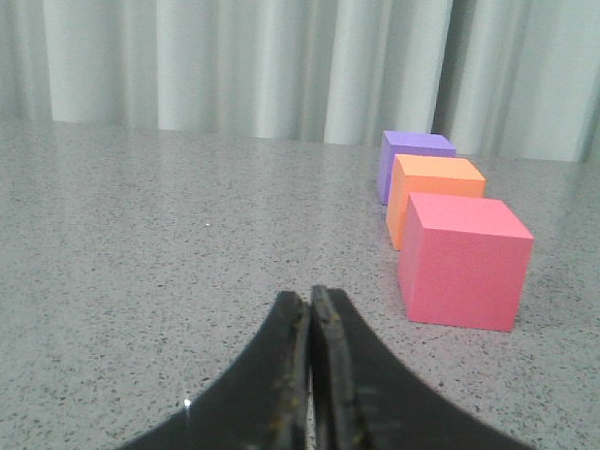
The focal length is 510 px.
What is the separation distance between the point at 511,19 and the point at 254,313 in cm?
58.0

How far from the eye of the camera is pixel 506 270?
0.922ft

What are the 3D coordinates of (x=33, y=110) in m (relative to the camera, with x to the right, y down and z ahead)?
(-0.380, -0.163, 0.730)

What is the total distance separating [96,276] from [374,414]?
290 mm

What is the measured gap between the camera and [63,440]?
20.5 cm

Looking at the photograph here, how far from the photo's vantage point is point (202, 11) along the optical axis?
66.5 cm

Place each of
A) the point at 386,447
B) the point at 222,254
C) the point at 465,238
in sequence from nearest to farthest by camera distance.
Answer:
the point at 386,447 < the point at 465,238 < the point at 222,254

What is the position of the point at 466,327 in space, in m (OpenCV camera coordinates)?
(0.097, 0.060, 0.298)

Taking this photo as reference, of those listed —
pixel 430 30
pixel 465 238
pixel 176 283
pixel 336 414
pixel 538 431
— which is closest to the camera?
pixel 336 414

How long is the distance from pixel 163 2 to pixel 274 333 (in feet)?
2.10

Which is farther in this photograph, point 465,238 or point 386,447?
point 465,238

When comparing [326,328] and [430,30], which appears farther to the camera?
[430,30]

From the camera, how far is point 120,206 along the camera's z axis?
1.422ft

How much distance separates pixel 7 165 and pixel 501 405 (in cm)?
49.7

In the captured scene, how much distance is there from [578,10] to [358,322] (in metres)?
0.72

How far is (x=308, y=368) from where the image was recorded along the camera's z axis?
106mm

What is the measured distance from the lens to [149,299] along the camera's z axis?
303mm

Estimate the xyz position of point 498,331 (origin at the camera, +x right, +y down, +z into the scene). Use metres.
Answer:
(0.115, 0.062, 0.296)

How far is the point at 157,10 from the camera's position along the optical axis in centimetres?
64.3

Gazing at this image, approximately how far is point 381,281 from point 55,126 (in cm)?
53.4

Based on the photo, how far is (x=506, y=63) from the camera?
697mm

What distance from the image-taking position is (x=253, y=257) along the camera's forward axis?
0.36 m
